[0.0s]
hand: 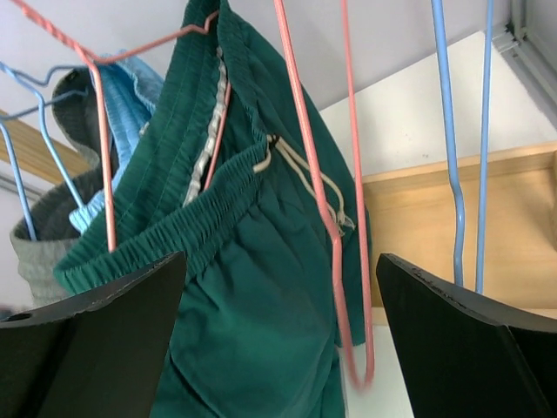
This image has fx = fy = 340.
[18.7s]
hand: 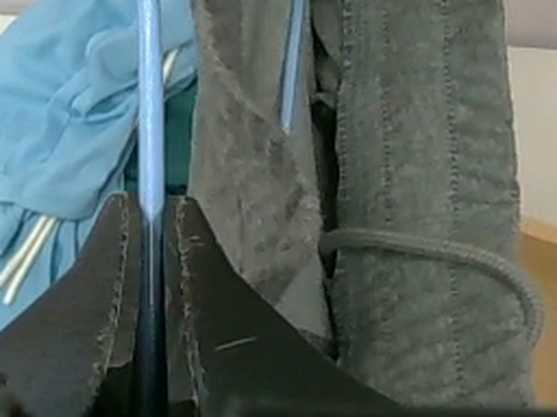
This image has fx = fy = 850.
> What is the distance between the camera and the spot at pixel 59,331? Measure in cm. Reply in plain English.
The estimated depth of the spot at pixel 59,331 from the camera is 8.9 cm.
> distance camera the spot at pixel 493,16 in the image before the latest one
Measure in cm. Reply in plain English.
The distance between the camera and the spot at pixel 493,16 in the image before the latest one comes out to 61.9 cm.
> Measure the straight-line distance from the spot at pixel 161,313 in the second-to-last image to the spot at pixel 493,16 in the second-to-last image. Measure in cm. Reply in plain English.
In the real scene, the spot at pixel 161,313 in the second-to-last image and the spot at pixel 493,16 in the second-to-last image are separated by 78.3 cm, point to point.
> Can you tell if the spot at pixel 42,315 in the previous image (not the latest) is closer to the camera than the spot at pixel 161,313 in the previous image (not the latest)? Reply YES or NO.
YES
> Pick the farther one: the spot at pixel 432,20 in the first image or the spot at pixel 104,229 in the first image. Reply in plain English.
Ranking the spot at pixel 432,20 in the first image and the spot at pixel 104,229 in the first image by depth, the farther comes out as the spot at pixel 432,20 in the first image.
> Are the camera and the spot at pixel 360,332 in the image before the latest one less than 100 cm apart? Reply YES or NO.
YES
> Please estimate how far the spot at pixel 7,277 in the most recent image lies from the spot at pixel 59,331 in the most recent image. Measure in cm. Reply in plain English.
The spot at pixel 7,277 in the most recent image and the spot at pixel 59,331 in the most recent image sit about 55.1 cm from each other.
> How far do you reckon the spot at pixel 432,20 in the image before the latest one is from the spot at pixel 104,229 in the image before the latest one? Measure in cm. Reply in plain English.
Taking depth into account, the spot at pixel 432,20 in the image before the latest one and the spot at pixel 104,229 in the image before the latest one are 66.7 cm apart.
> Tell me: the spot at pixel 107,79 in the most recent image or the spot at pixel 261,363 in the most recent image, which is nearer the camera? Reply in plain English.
From the camera's viewpoint, the closer of the spot at pixel 107,79 in the most recent image and the spot at pixel 261,363 in the most recent image is the spot at pixel 261,363 in the most recent image.
